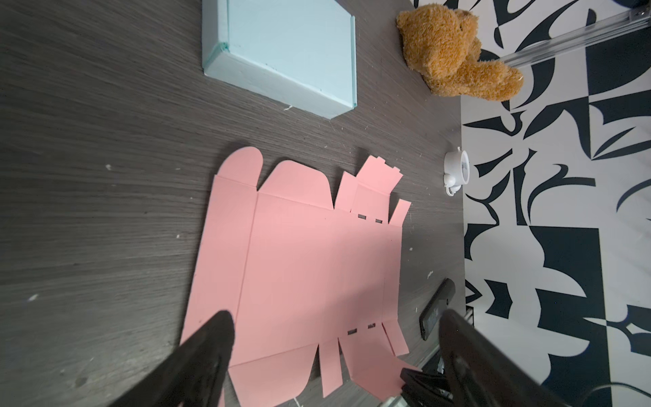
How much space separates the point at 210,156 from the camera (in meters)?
0.187

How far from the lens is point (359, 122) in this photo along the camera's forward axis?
341 millimetres

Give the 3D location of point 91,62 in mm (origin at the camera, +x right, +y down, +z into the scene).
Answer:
(-149, -75, 139)

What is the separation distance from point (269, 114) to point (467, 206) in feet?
2.507

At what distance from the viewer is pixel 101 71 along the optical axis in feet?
0.468

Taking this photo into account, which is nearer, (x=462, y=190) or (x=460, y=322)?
(x=460, y=322)

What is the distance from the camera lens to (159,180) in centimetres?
16.2

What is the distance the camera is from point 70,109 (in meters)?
0.133

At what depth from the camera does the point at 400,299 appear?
1.340 ft

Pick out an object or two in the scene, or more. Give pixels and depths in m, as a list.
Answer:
- sheet (309, 260): 0.259 m

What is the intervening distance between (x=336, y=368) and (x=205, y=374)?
0.828 feet

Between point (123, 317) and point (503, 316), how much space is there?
888 millimetres

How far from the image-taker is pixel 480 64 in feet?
1.410

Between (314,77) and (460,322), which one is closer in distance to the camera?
(460,322)

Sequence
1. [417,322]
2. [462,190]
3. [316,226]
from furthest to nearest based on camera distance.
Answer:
[462,190] → [417,322] → [316,226]

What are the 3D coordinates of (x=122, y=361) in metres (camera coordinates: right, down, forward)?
(-0.135, 0.099, 0.145)

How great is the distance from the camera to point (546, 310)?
62.5 centimetres

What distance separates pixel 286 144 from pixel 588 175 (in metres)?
0.796
